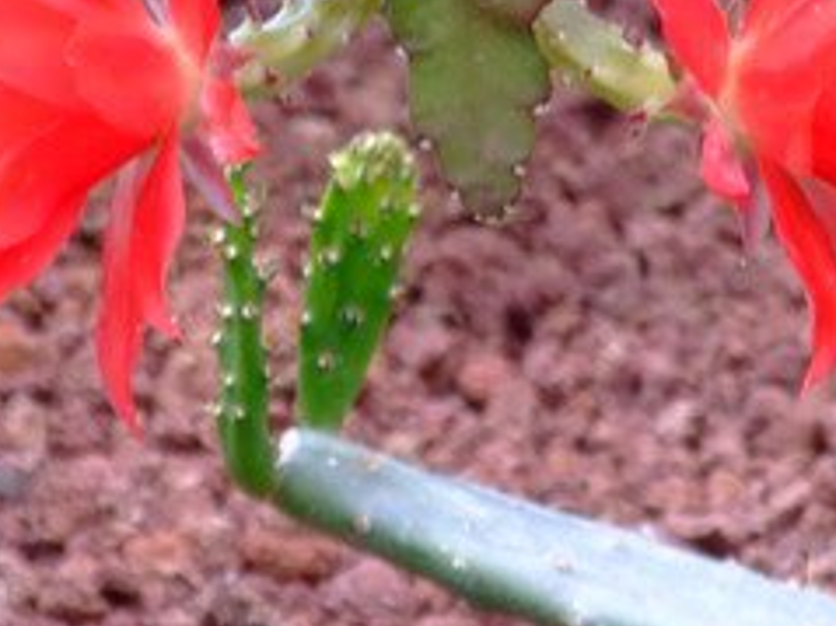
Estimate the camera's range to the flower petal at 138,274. ~93.0 centimeters
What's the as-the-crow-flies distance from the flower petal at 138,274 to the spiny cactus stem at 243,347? ~30.3 centimeters
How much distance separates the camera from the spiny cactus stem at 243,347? ~123.1 centimeters
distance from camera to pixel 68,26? ~91.1 centimeters
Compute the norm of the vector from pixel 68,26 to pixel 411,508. ~36.5 centimeters
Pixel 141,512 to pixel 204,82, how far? ~66.1 centimeters
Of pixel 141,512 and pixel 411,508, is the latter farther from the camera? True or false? false
